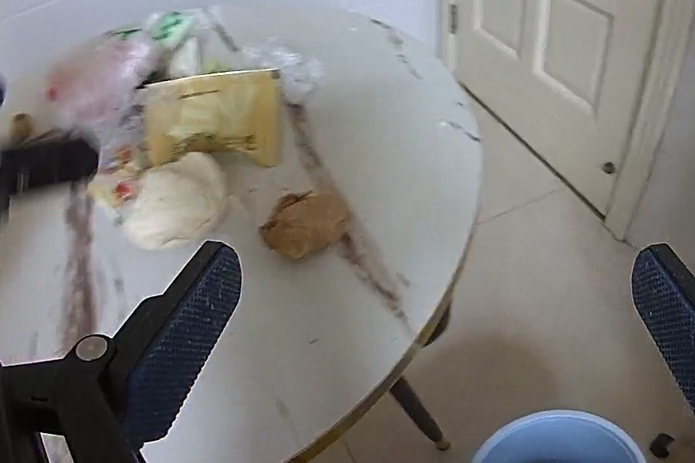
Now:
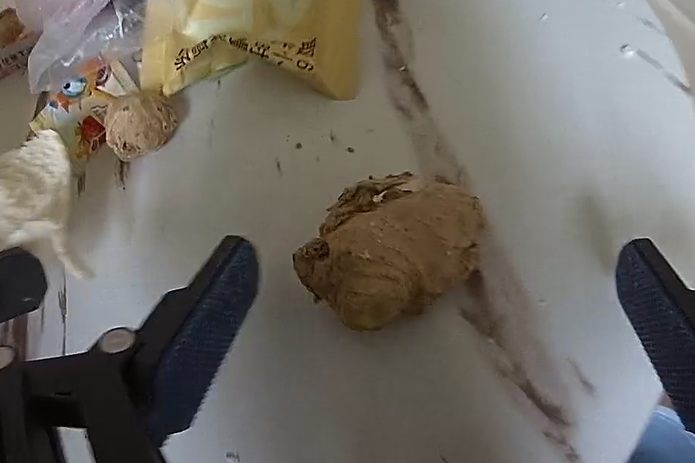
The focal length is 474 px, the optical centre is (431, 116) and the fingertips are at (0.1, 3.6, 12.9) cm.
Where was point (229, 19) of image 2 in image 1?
[202, 125]
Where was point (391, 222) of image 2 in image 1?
[305, 208]
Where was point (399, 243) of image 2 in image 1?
[307, 219]
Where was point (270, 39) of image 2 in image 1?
[228, 135]
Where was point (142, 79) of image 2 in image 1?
[153, 159]
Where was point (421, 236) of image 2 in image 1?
[319, 215]
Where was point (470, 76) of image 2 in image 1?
[345, 148]
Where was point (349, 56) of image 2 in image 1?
[275, 142]
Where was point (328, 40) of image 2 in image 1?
[261, 134]
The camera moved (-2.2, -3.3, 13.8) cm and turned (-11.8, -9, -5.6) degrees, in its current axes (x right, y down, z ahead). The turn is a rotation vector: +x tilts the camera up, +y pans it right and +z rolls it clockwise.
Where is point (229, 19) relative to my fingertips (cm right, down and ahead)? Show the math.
Same point in image 1: (202, 125)
Lens distortion: too large to triangulate
Depth by eye ≈ 17.3 cm
Right of the camera ≈ -8.0 cm
Down from the camera ≈ -3.9 cm
Offset = (right, down, depth) - fingertips = (-8.0, -3.9, 17.3) - (0.1, 3.6, 12.9) = (-8.1, -7.5, 4.4) cm
Between the fingers? no
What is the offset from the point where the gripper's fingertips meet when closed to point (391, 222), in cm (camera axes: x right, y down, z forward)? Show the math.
Same point in image 1: (305, 208)
Lens distortion: small
Corrected for the turn = (305, 208) rotated by (11.8, 9, 5.6) degrees = (380, 99)
Disparity in y = 99 - 222 = -123 px
Pixels from centre = 99 - 116 = -17 px
Depth = (focal length · move down - pixels from centre · move ahead) / disparity = (474 · (-3.3) - (-17) · 13.8) / (-123) = (-1564.2 - (-234.6)) / (-123) = -1329.6 / (-123) = 10.8 cm
Right of the camera = (x - centre x) · depth / focal length = (391 - 431) · 10.8 / 474 = -0.9 cm
Down from the camera = (y - centre y) · depth / focal length = (222 - 116) · 10.8 / 474 = 2.4 cm
Offset = (right, down, depth) - fingertips = (-0.9, 2.4, 10.8) - (0.1, 3.6, 12.9) = (-1.0, -1.2, -2.1) cm
Between the fingers? maybe
